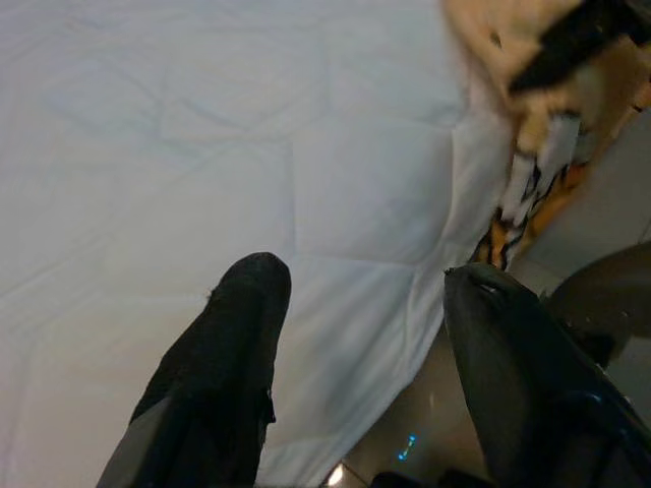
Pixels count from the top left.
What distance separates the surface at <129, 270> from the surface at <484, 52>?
27.4 centimetres.
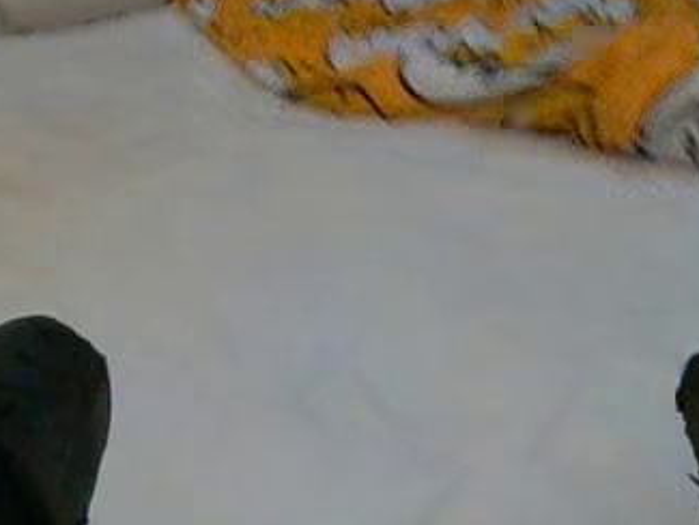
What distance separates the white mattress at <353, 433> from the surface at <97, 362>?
33.3 centimetres.
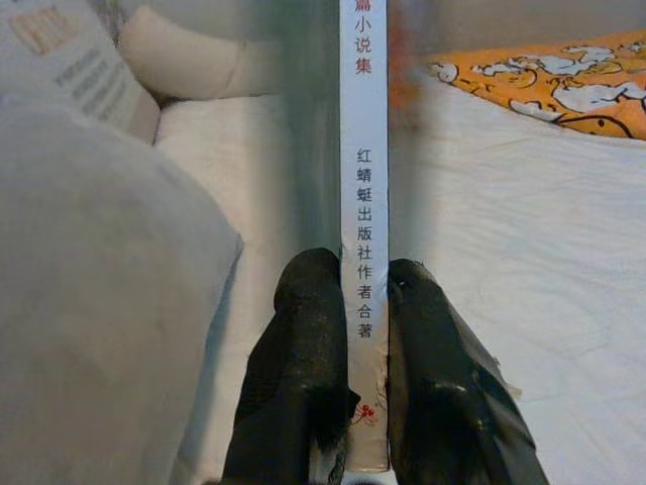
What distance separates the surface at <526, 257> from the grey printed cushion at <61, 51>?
64.0 centimetres.
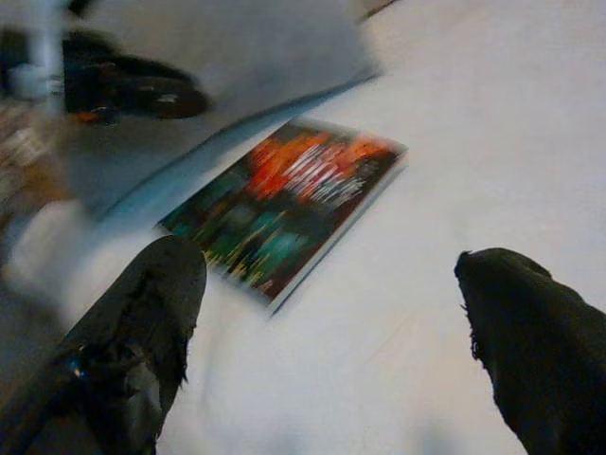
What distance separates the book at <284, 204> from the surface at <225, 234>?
5.9 centimetres.
